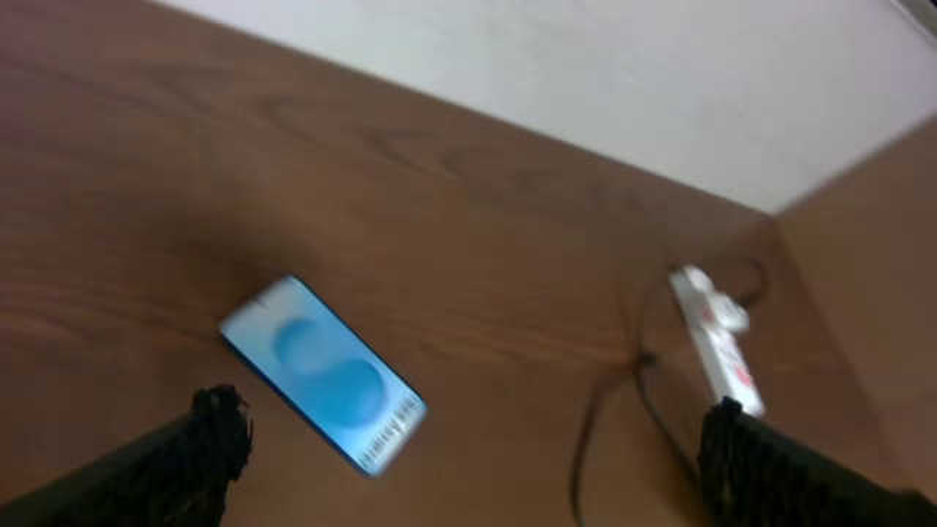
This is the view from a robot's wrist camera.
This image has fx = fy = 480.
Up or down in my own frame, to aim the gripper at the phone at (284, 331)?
Go down.

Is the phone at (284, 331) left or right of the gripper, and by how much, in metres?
It comes to 0.144 m to the left.

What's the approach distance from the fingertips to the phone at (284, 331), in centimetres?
23.4 cm forward.

